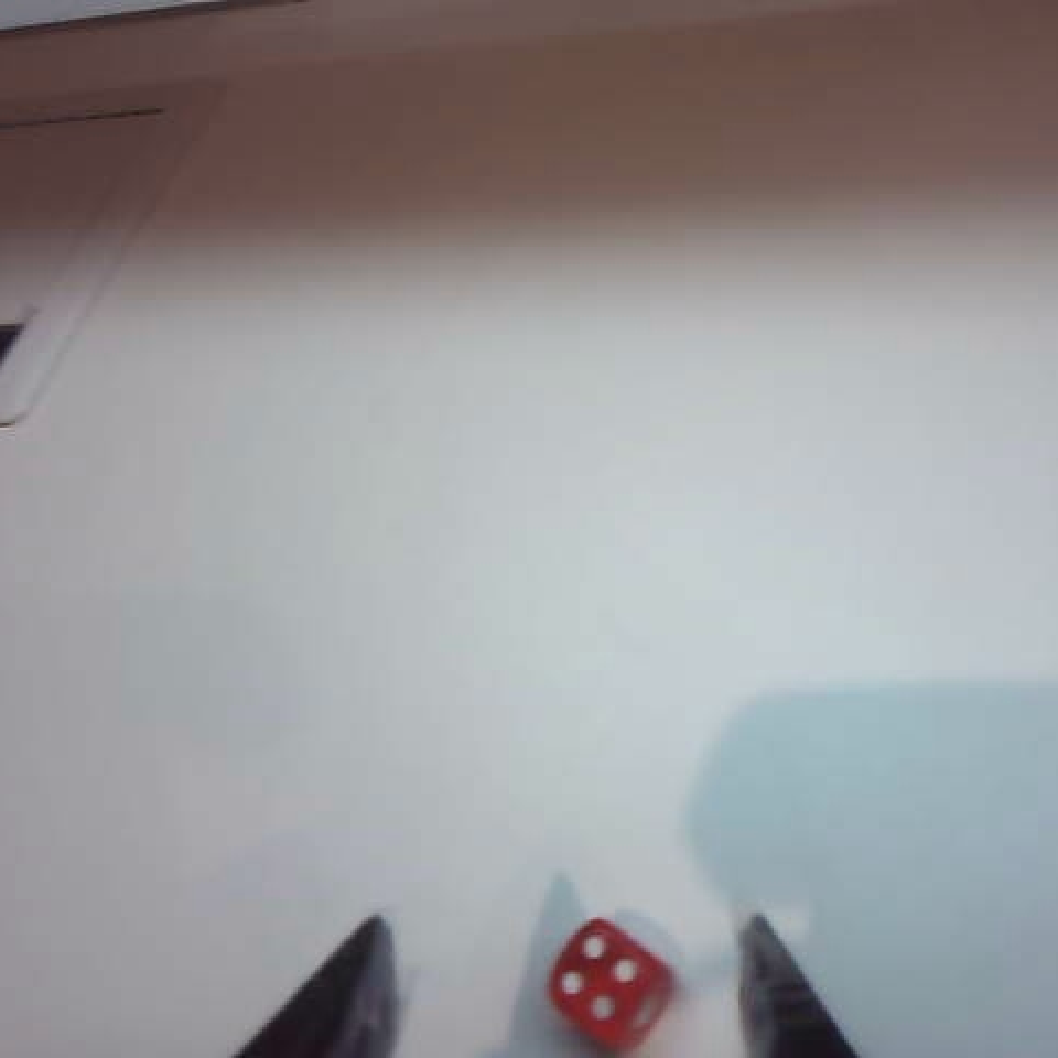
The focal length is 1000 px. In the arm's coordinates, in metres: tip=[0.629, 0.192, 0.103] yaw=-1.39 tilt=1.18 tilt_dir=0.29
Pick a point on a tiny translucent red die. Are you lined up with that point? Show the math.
Tiny translucent red die: pixel (607, 984)
Where the gripper would land if lowered straight down: (668, 995)
Gap right in the picture ~ -0.008 m
Gap up in the picture ~ 0.000 m
Picture right, in the arm's axes = (cos(yaw), sin(yaw)) = (cos(-1.39), sin(-1.39)) = (0.180, -0.984)
Picture up, in the arm's axes = (-sin(yaw), cos(yaw)) = (0.984, 0.180)
Move = gap right * picture right + gap up * picture up = -0.008 * (0.180, -0.984) + 0.000 * (0.984, 0.180) = (-0.001, 0.008) m
Target = tip + move = (0.629, 0.192) + (-0.001, 0.008) = (0.628, 0.200) m
Distance to move = sqrt((-0.001)**2 + 0.008**2) = 0.008 m
Lined up (within 0.02 m)? 0.008 < 0.02, so yes
